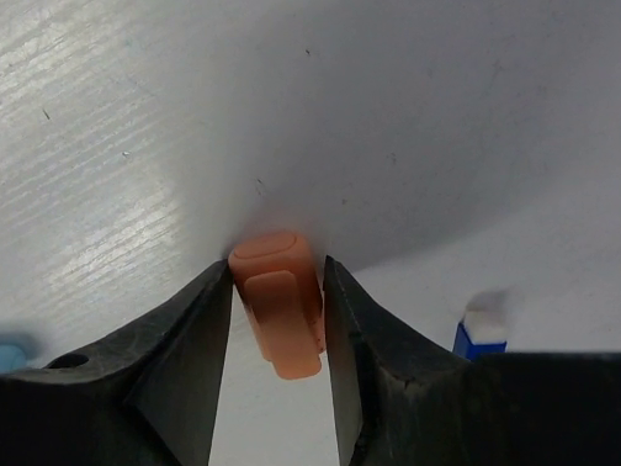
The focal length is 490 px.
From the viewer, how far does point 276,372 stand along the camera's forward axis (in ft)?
0.51

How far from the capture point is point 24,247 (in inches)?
5.48

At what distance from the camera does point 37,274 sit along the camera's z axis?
144mm

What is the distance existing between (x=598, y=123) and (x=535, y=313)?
0.07m

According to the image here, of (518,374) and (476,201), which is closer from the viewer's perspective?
(518,374)

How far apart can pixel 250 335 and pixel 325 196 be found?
5.6cm

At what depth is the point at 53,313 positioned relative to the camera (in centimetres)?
15.2

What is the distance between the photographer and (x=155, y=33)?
113 mm

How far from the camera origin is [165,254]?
14.5 cm

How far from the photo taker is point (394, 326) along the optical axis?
95 millimetres

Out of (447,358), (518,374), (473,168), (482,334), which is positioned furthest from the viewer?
(482,334)

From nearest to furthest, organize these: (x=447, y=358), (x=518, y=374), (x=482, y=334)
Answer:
(x=518, y=374)
(x=447, y=358)
(x=482, y=334)

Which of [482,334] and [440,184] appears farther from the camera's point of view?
[482,334]

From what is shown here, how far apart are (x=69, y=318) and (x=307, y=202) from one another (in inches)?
3.37

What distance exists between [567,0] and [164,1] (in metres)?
0.10

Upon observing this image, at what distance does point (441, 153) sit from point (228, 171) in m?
0.06

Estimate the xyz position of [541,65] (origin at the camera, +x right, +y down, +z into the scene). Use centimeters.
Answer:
(6.0, -4.4, 12.6)

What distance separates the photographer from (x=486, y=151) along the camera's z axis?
137mm

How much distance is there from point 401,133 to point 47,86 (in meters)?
0.09

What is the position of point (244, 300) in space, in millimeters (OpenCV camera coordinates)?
(-19, 19, 142)

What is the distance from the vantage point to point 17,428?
4.3 cm

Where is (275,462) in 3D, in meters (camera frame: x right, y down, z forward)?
(-0.014, 0.093, 0.198)

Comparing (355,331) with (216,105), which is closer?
(355,331)
